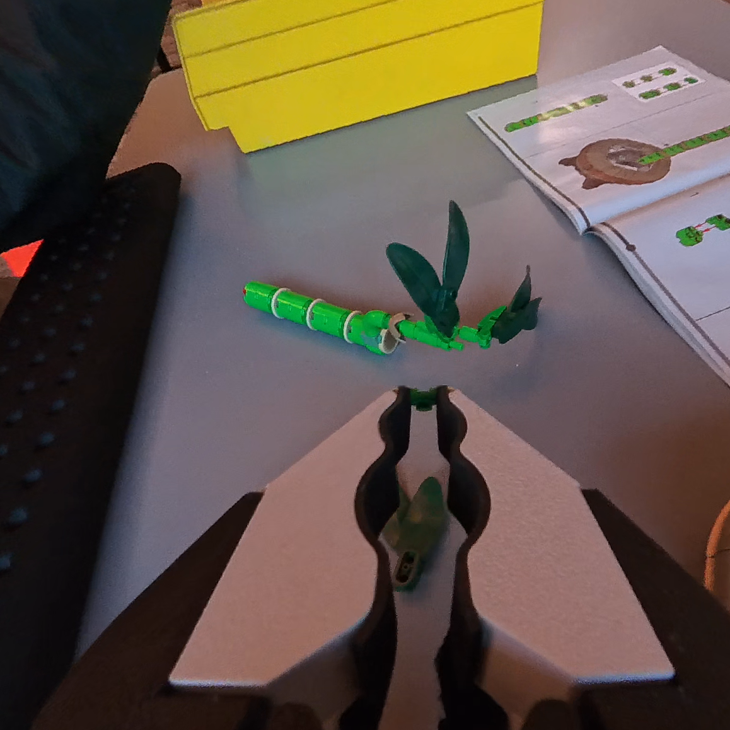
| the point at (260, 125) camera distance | 47.1cm |
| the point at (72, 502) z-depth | 24.2cm |
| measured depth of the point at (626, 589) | 6.7cm |
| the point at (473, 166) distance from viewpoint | 38.8cm |
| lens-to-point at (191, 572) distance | 8.0cm |
